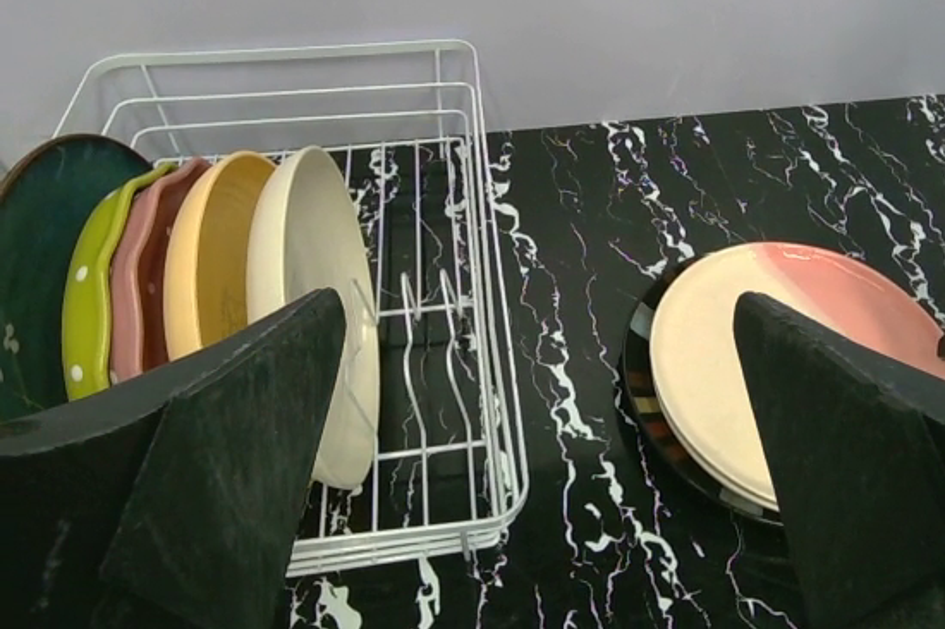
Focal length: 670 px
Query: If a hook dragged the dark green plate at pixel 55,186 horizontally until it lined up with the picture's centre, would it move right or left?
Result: right
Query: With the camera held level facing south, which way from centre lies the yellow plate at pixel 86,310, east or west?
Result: east
